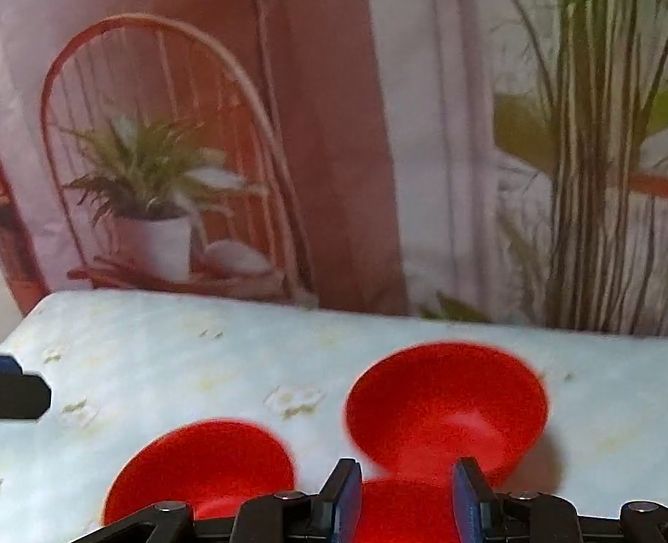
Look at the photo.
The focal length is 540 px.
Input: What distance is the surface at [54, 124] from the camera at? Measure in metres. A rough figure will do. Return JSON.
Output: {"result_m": 0.66}
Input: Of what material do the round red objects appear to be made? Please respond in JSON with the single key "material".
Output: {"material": "plastic"}
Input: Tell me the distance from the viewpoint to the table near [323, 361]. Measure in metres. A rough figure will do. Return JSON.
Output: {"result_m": 0.44}
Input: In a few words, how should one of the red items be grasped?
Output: Gently, by its rim.
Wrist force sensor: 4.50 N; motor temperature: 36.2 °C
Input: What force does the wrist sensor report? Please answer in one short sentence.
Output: The wrist sensor reports a force of 4.50 N.
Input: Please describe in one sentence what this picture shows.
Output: Three red bowls stand on a table covered with a pale floral cloth, with dark gripper fingers in the foreground and a printed backdrop of a chair and plants behind.
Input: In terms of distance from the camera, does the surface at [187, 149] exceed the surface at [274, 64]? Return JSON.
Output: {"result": true}
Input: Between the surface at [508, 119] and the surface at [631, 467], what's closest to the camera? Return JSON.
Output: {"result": "surface at [631, 467]"}
